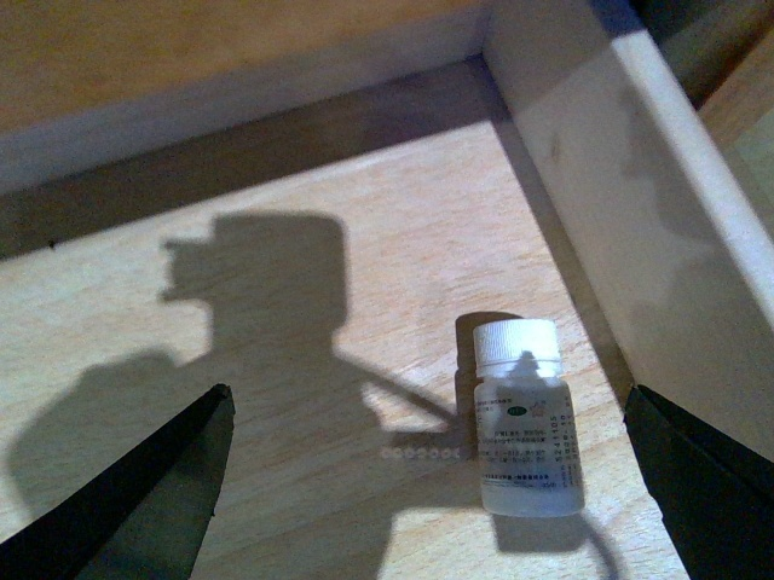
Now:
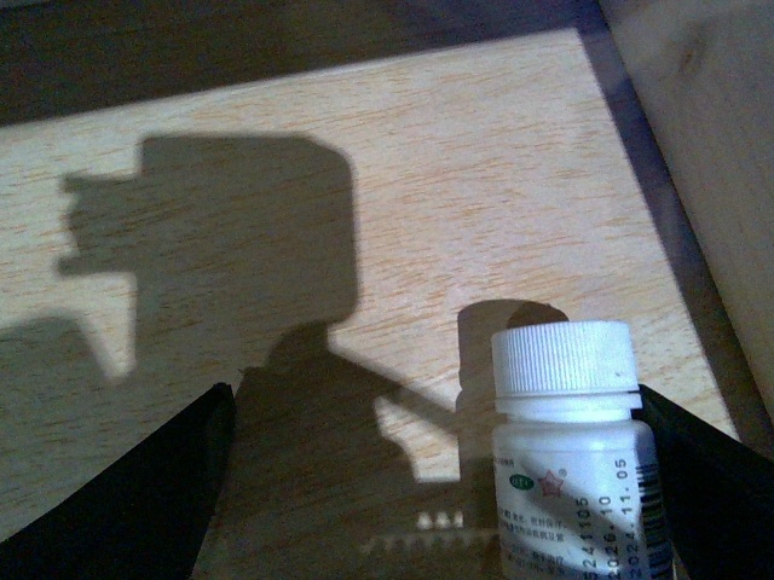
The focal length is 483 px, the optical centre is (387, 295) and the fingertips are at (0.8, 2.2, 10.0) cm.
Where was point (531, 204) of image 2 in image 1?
[466, 249]
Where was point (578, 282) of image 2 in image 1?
[501, 298]
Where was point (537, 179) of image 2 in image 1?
[469, 232]
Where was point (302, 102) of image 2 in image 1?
[313, 195]
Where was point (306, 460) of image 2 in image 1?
[327, 422]
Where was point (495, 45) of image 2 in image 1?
[438, 143]
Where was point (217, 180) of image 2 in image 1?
[262, 250]
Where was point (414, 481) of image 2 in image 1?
[395, 431]
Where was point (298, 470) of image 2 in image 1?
[322, 428]
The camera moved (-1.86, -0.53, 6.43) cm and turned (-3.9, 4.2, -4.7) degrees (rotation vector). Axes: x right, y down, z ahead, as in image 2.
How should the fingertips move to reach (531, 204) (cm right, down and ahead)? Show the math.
In image 1: (466, 249)
Lens distortion: small
Without the rotation = (466, 249) rotated by (3.9, -4.2, 4.7) degrees = (435, 221)
Shift in x = 435 - 531 = -96 px
Pixels from centre = 435 - 387 = 48 px
Depth = (focal length * move right - pixels from centre * move ahead) / shift = (483 * (-1.86) - 48 * 6.43) / (-96) = (-898.38 - 308.64) / (-96) = -1207.02 / (-96) = 12.6 cm
Right of the camera = (x - centre x) * depth / focal length = (531 - 387) * 12.6 / 483 = 3.8 cm
Down from the camera = (y - centre y) * depth / focal length = (204 - 295) * 12.6 / 483 = -2.4 cm
Offset = (right, down, depth) - fingertips = (3.8, -2.4, 12.6) - (0.8, 2.2, 10.0) = (3.0, -4.6, 2.6) cm
Between the fingers? no
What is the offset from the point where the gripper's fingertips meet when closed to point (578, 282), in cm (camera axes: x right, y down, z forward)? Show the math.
In image 1: (501, 298)
Lens distortion: small
Without the rotation = (501, 298) rotated by (3.9, -4.2, 4.7) degrees = (465, 273)
Shift in x = 465 - 578 = -113 px
Pixels from centre = 465 - 387 = 78 px
Depth = (focal length * move right - pixels from centre * move ahead) / shift = (483 * (-1.86) - 78 * 6.43) / (-113) = (-898.38 - 501.54) / (-113) = -1399.92 / (-113) = 12.4 cm
Right of the camera = (x - centre x) * depth / focal length = (578 - 387) * 12.4 / 483 = 4.9 cm
Down from the camera = (y - centre y) * depth / focal length = (282 - 295) * 12.4 / 483 = -0.3 cm
Offset = (right, down, depth) - fingertips = (4.9, -0.3, 12.4) - (0.8, 2.2, 10.0) = (4.1, -2.5, 2.4) cm
Between the fingers? no
